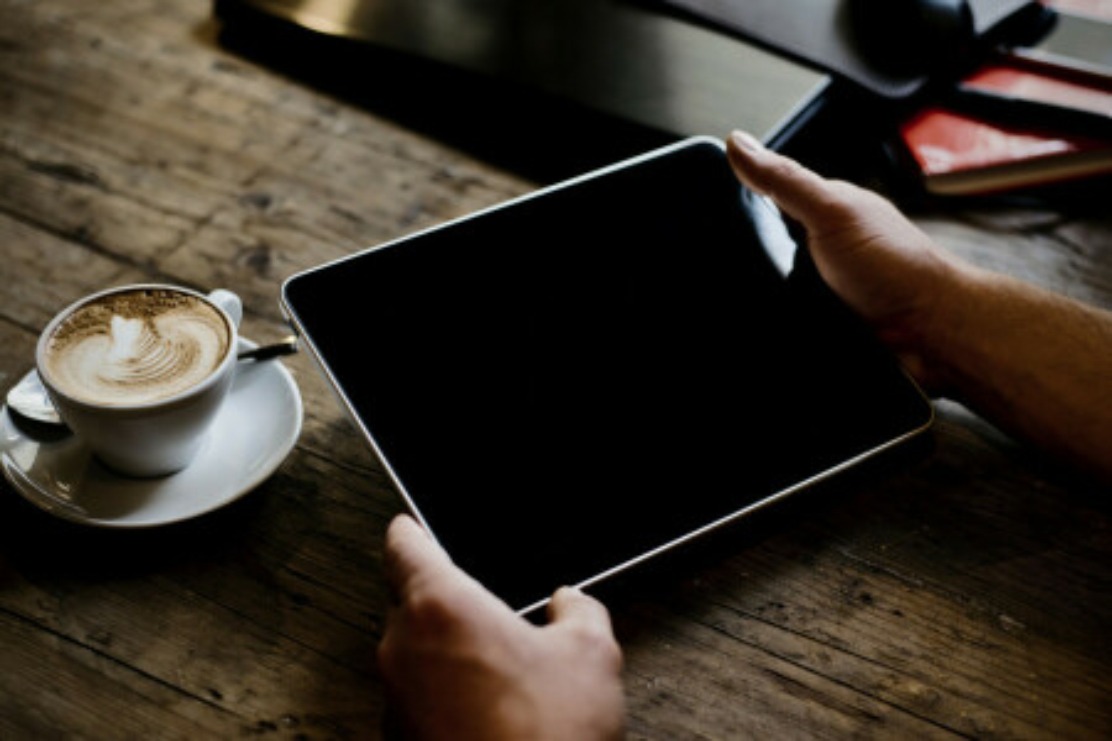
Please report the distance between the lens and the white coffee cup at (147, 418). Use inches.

around 26.9 in

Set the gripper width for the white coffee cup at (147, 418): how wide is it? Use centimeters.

around 9.4 cm

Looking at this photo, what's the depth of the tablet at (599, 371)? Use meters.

around 0.719 m

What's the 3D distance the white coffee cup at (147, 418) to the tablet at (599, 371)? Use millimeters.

around 209 mm

